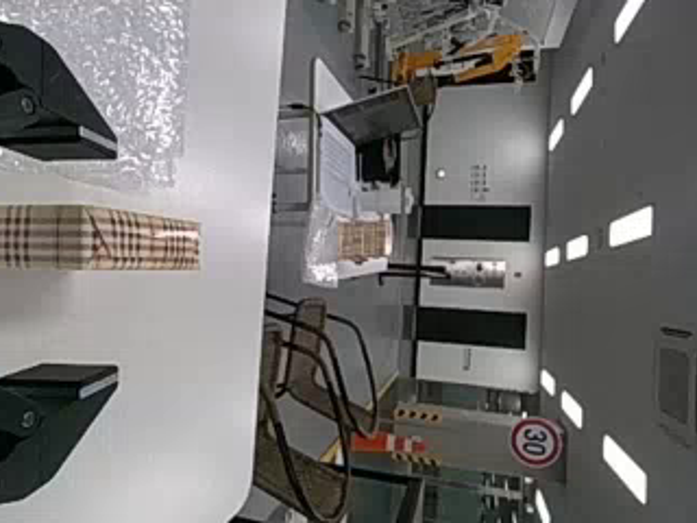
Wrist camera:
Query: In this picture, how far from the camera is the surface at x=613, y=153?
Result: 18.9 ft.
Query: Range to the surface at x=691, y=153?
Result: 12.6 ft.
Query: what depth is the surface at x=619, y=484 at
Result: 16.1 ft.
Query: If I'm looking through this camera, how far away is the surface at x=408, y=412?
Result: 26.5 ft.
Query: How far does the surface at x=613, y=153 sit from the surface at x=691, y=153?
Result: 6.6 ft.
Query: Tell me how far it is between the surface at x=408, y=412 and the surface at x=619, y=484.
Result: 11.9 ft.
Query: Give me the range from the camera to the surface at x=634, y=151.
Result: 16.6 ft.
